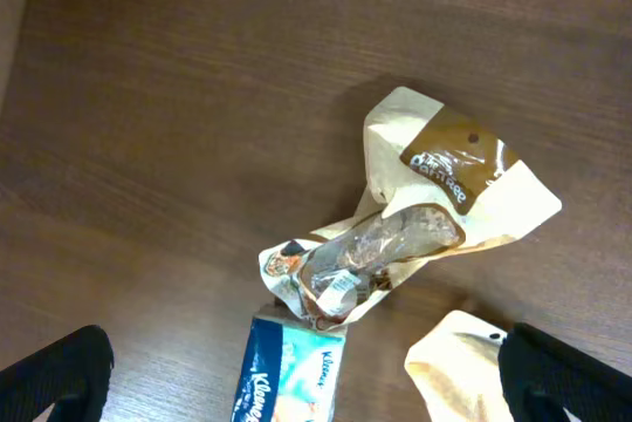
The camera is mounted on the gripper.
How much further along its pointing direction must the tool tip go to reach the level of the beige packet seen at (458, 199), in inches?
7.7
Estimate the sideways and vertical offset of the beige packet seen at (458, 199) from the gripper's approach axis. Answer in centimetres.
right: 10.9 and down: 4.7
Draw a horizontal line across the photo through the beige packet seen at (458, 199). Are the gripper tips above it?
no
